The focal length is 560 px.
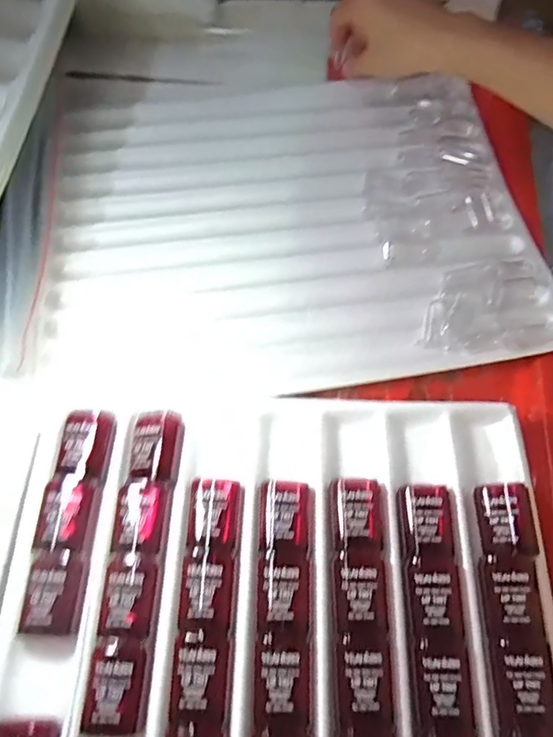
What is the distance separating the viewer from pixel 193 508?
1.097ft

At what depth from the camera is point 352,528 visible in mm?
323

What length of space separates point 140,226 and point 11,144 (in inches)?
4.59

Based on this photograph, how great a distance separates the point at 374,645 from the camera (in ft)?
0.98

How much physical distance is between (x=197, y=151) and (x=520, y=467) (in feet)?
1.23

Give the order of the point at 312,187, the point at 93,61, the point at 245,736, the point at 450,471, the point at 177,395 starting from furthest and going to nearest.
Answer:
the point at 93,61, the point at 312,187, the point at 177,395, the point at 450,471, the point at 245,736

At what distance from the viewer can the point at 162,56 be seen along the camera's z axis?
1.824 ft

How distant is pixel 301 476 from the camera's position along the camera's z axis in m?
0.35

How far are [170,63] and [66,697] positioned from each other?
1.759 feet

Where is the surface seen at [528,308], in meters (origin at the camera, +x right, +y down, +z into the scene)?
(0.191, -0.045, 0.418)

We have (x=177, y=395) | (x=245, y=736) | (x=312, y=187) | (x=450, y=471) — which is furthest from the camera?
(x=312, y=187)

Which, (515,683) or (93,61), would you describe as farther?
(93,61)

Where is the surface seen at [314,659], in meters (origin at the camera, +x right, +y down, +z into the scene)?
(0.020, 0.150, 0.296)

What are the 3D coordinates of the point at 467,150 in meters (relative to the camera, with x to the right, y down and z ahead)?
(0.175, -0.199, 0.500)

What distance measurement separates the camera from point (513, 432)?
353mm

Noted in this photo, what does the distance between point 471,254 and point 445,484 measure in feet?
0.66

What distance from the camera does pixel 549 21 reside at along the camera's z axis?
1.27 meters

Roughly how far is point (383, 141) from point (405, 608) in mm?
394

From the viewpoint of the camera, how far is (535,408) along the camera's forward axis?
40.5 cm

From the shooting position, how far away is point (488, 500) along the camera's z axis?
1.078 ft

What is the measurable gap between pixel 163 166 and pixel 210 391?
0.724 feet

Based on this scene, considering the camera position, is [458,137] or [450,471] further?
[458,137]

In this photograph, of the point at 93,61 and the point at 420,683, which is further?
the point at 93,61
